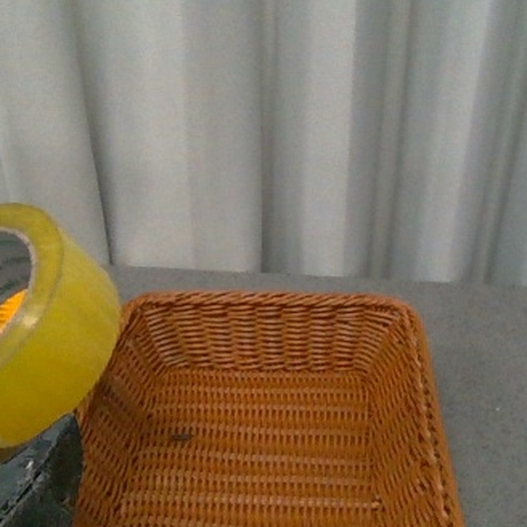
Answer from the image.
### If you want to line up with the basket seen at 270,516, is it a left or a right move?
Left

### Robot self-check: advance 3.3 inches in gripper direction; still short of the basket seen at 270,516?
Yes

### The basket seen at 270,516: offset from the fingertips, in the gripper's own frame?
Left by 0.6 inches; down by 10.2 inches; forward by 8.0 inches

